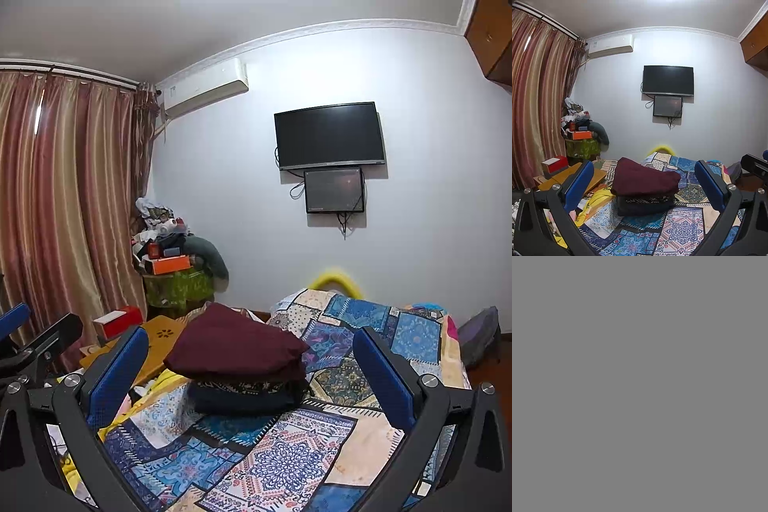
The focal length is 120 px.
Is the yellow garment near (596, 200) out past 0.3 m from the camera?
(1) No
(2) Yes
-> 2
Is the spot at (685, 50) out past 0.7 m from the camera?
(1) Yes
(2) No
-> 1
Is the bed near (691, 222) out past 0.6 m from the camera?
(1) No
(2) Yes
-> 1
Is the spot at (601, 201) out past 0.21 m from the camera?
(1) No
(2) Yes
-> 2
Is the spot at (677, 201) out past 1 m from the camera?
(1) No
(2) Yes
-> 1
